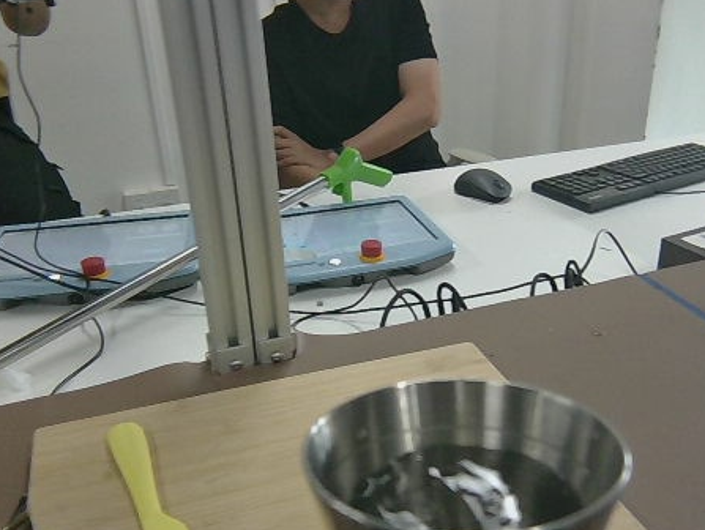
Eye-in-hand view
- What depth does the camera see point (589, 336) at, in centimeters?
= 62.7
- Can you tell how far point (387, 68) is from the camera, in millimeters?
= 1608
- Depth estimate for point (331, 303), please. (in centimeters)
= 91.9
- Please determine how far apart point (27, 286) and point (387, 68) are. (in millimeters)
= 944
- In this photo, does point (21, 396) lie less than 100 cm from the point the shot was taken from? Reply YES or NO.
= YES.
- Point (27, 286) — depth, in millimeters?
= 930
